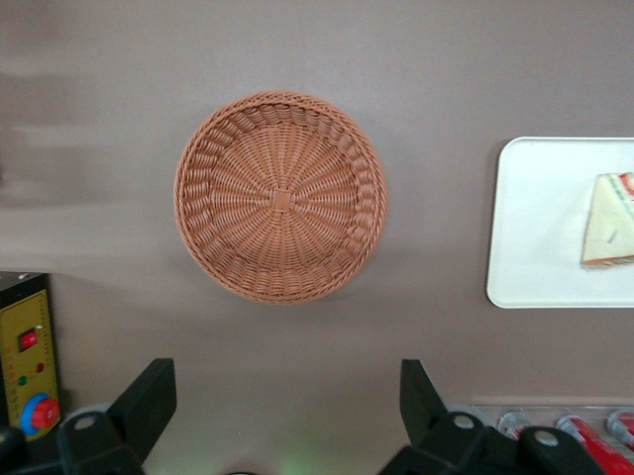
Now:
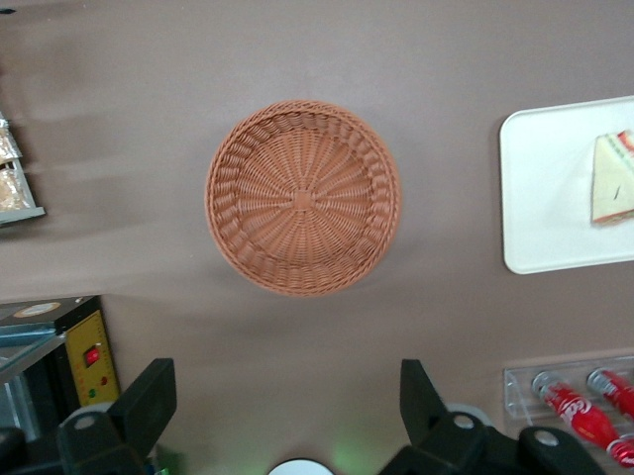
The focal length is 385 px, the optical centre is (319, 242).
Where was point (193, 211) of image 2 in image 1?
[162, 196]
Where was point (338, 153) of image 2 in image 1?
[325, 155]
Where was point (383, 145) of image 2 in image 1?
[374, 153]
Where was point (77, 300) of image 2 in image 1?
[21, 276]
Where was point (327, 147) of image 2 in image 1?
[314, 147]
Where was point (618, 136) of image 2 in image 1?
[620, 177]
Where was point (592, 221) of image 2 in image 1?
[582, 262]
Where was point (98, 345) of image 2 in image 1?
[38, 328]
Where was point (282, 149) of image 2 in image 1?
[266, 143]
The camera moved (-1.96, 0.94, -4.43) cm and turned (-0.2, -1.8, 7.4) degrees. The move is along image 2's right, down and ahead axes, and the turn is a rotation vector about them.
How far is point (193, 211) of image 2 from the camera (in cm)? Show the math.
Same point in image 1: (162, 196)
Lens distortion: small
With the camera's turn undone = (162, 196) rotated by (0.2, 1.8, -7.4) degrees = (171, 215)
Parallax in x = 171 - 193 = -22 px
Pixels from centre = 171 - 319 = -148 px
Depth = (focal length · move right - pixels from centre · move ahead) / parallax = (385 · (-1.96) - (-148) · (-4.43)) / (-22) = (-754.6 - 655.64) / (-22) = -1410.24 / (-22) = 64.1 cm
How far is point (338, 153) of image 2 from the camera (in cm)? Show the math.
Same point in image 1: (325, 155)
Lens distortion: small
With the camera's turn undone = (325, 155) rotated by (0.2, 1.8, -7.4) degrees = (326, 153)
Parallax in x = 326 - 338 = -12 px
Pixels from centre = 326 - 319 = 7 px
Depth = (focal length · move right - pixels from centre · move ahead) / parallax = (385 · (-1.96) - 7 · (-4.43)) / (-12) = (-754.6 - (-31.01)) / (-12) = -723.59 / (-12) = 60.3 cm
